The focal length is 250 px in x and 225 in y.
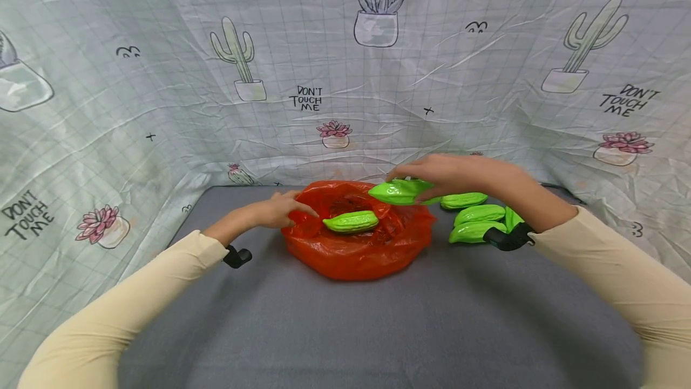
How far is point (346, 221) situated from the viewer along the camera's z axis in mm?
568

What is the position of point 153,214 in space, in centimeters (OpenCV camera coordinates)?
(-43.0, 4.3, 56.0)

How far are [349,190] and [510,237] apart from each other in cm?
31.7

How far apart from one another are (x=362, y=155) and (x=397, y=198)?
0.880 feet

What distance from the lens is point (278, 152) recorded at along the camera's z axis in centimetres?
65.0

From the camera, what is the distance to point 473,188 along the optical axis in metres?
0.33

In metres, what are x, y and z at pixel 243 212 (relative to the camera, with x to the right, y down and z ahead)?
(-0.167, 0.028, 0.403)

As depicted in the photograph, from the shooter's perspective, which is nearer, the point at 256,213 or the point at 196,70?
the point at 256,213

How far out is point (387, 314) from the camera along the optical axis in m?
0.46

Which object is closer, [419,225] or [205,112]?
[419,225]

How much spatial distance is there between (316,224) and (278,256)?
0.364ft

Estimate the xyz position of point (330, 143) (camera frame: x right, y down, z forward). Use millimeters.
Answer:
(-44, -146, 636)

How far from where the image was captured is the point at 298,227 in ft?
1.83

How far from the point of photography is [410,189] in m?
0.42

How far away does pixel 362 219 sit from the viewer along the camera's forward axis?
0.57 metres

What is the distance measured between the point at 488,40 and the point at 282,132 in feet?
1.52

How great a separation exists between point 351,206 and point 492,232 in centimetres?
33.9

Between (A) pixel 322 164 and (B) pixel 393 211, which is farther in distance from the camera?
(A) pixel 322 164

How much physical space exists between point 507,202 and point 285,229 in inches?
15.13

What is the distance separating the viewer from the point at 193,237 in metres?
0.35

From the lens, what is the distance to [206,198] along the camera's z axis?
714 mm

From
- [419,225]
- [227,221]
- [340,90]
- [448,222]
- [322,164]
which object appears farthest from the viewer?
[322,164]

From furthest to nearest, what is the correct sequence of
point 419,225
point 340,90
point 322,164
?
point 322,164 > point 340,90 > point 419,225
